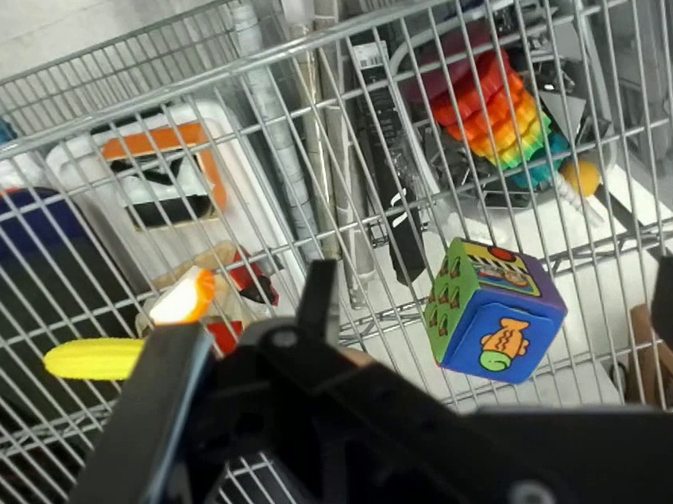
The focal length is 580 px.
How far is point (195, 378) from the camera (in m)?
0.104
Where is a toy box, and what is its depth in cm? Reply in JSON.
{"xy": [496, 306], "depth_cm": 39.0}
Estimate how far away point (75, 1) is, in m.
1.051
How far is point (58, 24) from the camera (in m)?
1.065
